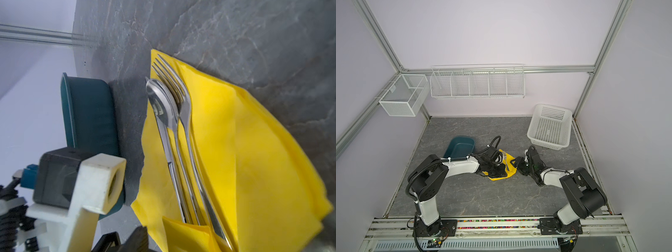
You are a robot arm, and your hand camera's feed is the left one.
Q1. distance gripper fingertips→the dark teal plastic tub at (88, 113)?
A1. About 26.7 cm.

